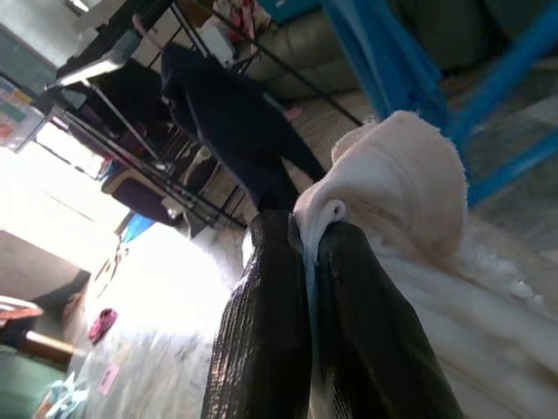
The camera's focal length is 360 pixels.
The surface at (527, 216) vs the surface at (336, 188): is the first one nearer the camera?
=> nope
I'd like to know the distance between the surface at (456, 333) and the surface at (522, 188). Measure in centimetres. Round it.
=> distance from the surface at (456, 333) to the surface at (522, 188) is roughly 94 cm
The surface at (406, 219) is it farther from camera than the surface at (534, 245)?
=> nope
What depth does the camera see the white cloth seen at (401, 174) at? Measure in centimetres. Round it.
=> The white cloth seen at (401, 174) appears at a camera distance of 10 cm.
Would you say the surface at (83, 106) or the surface at (522, 188) is farther from the camera?
=> Out of the surface at (83, 106) and the surface at (522, 188), the one further from the camera is the surface at (83, 106).
For this image, determine the depth of the surface at (456, 333). Measure in centimetres. Round it.
=> In this image, the depth of the surface at (456, 333) is roughly 10 cm.
Work out how far the surface at (527, 216) is from the white cloth seen at (401, 174). Measure in centimetres. Round it.
=> The Euclidean distance from the surface at (527, 216) to the white cloth seen at (401, 174) measures 92 cm.
distance from the surface at (336, 188) to the surface at (83, 106)? Measure in centimetres. Round it.
=> Going straight from the surface at (336, 188) to the surface at (83, 106) covers 128 cm.
